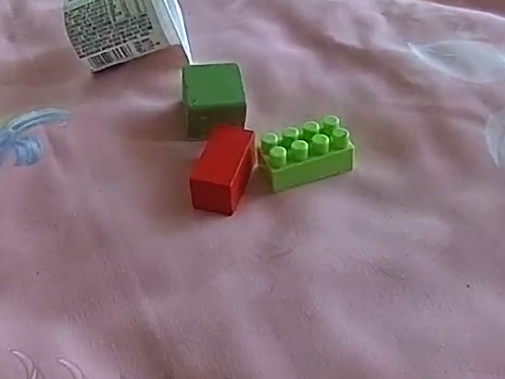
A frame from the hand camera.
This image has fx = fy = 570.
Side to side, the width of the dark green cube is about 31 millimetres.
The estimated depth of the red brick at column 223, row 182 from the camera is 252 millimetres.
Measured from the camera, the farther of the pink floral bedspread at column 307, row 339 and the small yogurt cup is the small yogurt cup.
Looking through the camera, the studded lime brick at column 307, row 158 is about 261 millimetres away.
